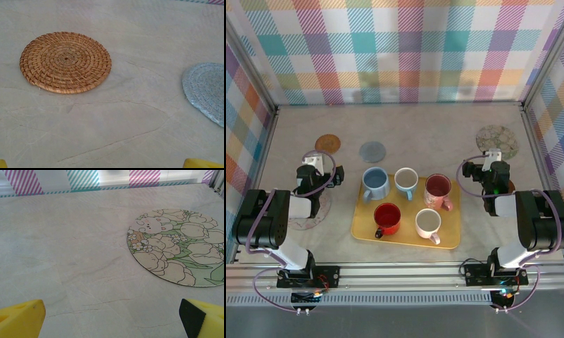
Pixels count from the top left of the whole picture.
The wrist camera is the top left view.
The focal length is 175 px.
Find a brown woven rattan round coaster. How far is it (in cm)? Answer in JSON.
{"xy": [65, 62], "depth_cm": 20.5}
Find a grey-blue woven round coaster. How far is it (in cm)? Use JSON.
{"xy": [213, 94], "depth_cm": 19.9}
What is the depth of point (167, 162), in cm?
14.9
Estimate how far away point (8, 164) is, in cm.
13.4
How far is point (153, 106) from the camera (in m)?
0.184
